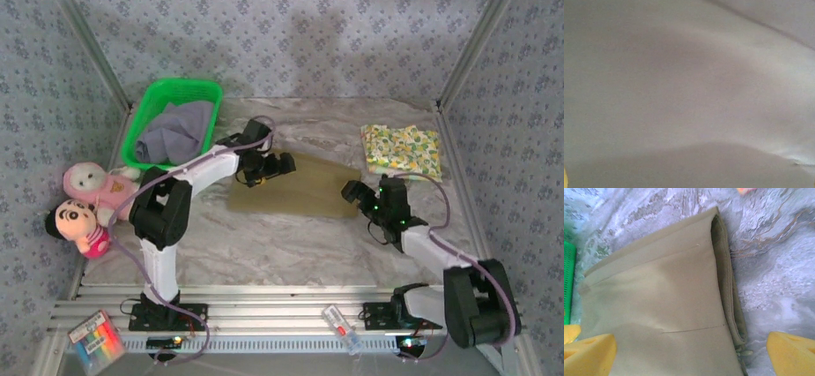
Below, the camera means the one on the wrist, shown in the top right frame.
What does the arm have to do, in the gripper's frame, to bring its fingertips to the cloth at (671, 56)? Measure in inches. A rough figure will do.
Left: 0 inches, then up: 1 inch, then forward: 3 inches
